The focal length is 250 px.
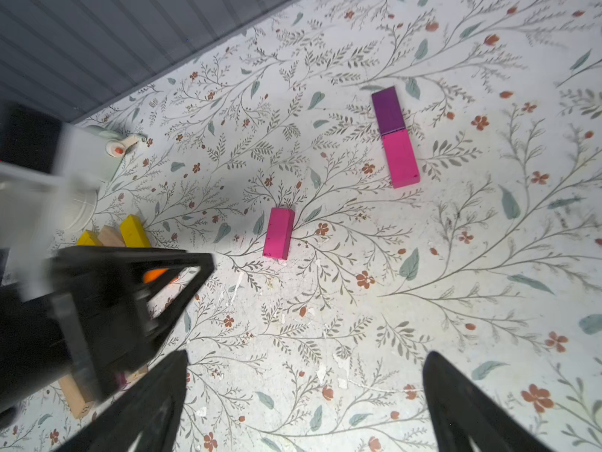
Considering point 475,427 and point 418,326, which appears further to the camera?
point 418,326

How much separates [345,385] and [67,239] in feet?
1.868

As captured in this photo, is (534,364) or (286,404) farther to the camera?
(286,404)

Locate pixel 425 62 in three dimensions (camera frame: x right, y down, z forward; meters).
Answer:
(0.162, -0.198, 0.321)

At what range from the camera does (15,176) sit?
0.123 meters

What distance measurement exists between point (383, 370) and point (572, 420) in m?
0.144

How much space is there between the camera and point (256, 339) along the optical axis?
31.2 centimetres

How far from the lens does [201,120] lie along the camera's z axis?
0.451 meters

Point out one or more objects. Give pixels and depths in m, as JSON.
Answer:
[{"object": "lone pink block", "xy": [277, 234], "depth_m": 0.321}, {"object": "purple block", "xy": [388, 112], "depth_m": 0.308}]

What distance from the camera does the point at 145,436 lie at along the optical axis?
0.270 ft

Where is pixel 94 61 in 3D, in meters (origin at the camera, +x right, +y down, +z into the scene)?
(-0.422, -0.314, 0.522)

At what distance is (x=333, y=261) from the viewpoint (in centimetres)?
30.1

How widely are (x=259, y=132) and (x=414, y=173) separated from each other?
0.780ft

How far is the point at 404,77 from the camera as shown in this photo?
32.7cm

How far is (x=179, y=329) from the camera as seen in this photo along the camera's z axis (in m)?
0.357

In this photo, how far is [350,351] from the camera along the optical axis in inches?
10.64

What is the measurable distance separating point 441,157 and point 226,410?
0.371 meters

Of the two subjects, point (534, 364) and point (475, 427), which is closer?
point (475, 427)
